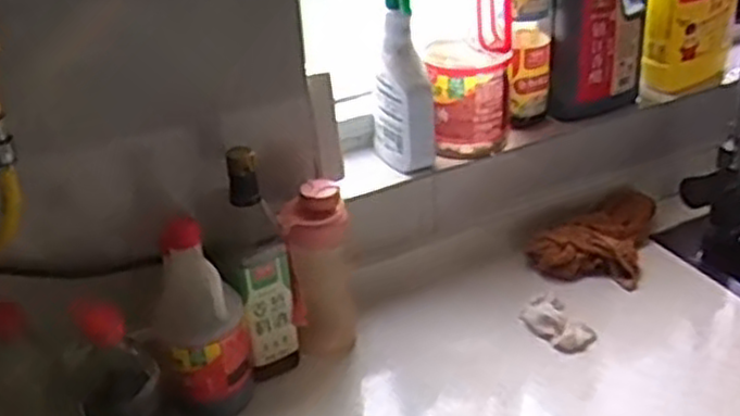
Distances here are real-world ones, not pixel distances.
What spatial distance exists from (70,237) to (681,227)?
782 mm

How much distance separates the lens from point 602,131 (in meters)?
1.105

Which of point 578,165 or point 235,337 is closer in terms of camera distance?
point 235,337

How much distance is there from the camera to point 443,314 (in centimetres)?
115.2

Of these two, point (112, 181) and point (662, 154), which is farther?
point (662, 154)

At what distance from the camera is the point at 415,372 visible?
1.211 metres

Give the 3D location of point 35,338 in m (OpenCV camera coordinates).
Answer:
(-0.315, 0.122, 0.771)

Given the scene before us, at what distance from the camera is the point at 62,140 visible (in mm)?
923

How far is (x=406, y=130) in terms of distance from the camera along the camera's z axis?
0.960 m

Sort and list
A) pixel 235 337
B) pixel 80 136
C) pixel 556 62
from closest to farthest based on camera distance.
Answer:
pixel 235 337 < pixel 80 136 < pixel 556 62

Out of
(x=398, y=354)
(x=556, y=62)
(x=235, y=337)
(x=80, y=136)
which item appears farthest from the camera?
(x=398, y=354)

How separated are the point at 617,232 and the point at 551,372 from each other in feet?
0.830

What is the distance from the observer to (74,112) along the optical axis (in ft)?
2.999

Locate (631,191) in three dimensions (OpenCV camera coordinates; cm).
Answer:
(35.7, -2.3, 112.1)

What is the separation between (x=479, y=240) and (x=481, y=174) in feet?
0.289

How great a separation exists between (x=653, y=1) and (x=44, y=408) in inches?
34.87

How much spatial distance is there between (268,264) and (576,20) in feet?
1.639

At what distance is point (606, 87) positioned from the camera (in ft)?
3.564

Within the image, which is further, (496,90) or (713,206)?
(713,206)

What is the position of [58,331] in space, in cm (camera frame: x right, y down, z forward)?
(-29.5, 11.7, 77.6)

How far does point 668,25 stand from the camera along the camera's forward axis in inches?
43.15

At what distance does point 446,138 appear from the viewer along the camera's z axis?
1.004 m

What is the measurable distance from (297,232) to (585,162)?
0.452m
